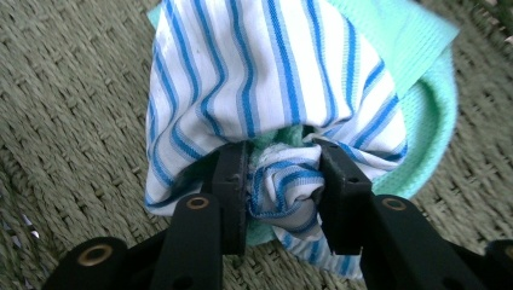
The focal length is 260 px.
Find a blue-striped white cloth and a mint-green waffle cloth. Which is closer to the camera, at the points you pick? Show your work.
Blue-striped white cloth: pixel (267, 65), depth ≈ 10.0 cm
Mint-green waffle cloth: pixel (410, 35), depth ≈ 13.3 cm
Compare the depths: 10.0 < 13.3
Closer: blue-striped white cloth
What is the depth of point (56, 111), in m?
0.140
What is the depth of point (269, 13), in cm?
9.9
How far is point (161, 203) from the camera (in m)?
0.098
